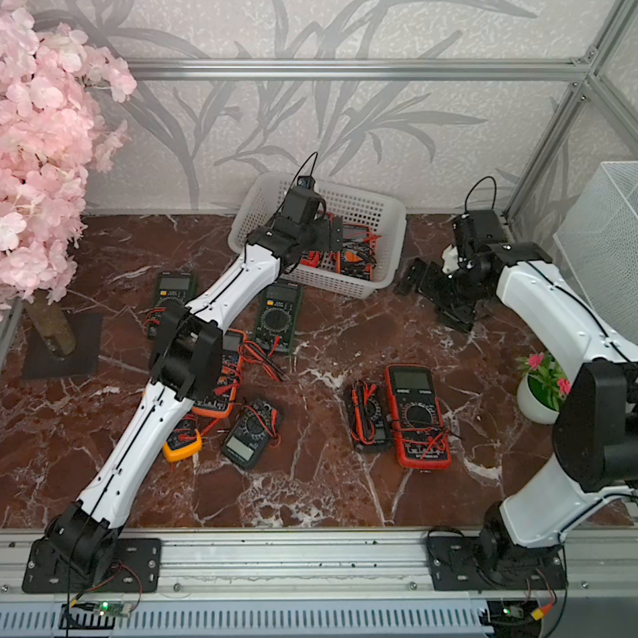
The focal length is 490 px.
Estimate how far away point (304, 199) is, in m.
0.849
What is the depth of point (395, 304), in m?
1.065
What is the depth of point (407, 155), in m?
1.159
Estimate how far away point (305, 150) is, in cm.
114.4
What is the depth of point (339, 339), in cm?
101.0
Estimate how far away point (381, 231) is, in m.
1.158
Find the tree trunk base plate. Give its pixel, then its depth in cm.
(84, 356), 97.7 cm
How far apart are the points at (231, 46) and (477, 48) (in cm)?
47.8
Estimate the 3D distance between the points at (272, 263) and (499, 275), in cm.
32.8
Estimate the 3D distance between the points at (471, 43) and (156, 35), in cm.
60.3
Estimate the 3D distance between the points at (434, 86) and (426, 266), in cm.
42.3
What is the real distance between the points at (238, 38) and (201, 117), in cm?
19.4
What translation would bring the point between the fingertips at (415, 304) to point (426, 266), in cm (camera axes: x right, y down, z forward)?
-0.7, -7.1, -7.8
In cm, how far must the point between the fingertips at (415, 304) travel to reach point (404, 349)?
13.3
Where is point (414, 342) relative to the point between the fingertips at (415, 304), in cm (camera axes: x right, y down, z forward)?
2.9, 8.8, 9.9
